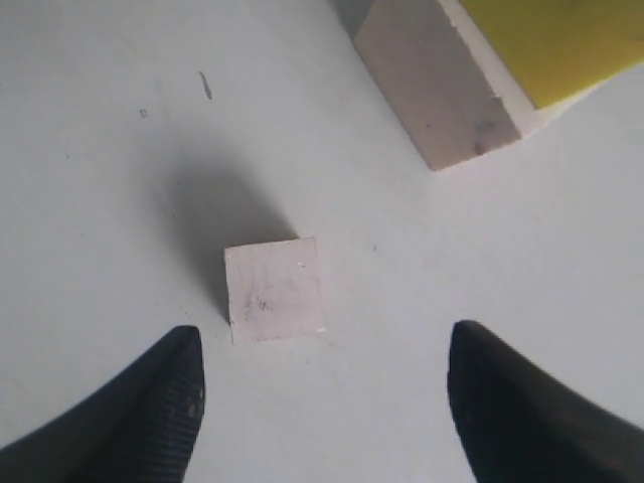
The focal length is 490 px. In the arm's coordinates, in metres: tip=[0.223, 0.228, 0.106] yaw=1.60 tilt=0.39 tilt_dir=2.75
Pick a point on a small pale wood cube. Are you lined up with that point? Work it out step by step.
Small pale wood cube: at (272, 277)
Going straight down, the gripper lands at: (286, 301)
Error right in the image: about -0.006 m
Error up in the image: about 0.010 m
Image right, in the arm's axes = (cos(yaw), sin(yaw)) = (cos(1.60), sin(1.60)) = (-0.029, 1.000)
Image up, in the arm's axes = (-sin(yaw), cos(yaw)) = (-1.000, -0.029)
Move = error right * image right + error up * image up = -0.006 * (-0.029, 1.000) + 0.010 * (-1.000, -0.029) = (-0.010, -0.006) m
Target = tip + move = (0.223, 0.228) + (-0.010, -0.006) = (0.213, 0.222) m
Distance to move = sqrt((-0.010)^2 + (-0.006)^2) = 0.012 m
Lined up (within 0.02 m)? 0.012 < 0.02, so yes
